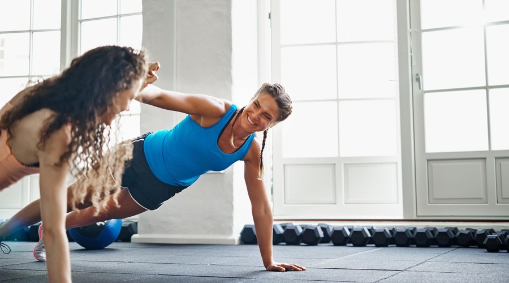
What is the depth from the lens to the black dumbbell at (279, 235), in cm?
413.7
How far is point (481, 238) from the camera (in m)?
3.646
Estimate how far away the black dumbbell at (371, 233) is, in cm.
395.9
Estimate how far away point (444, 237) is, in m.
3.773
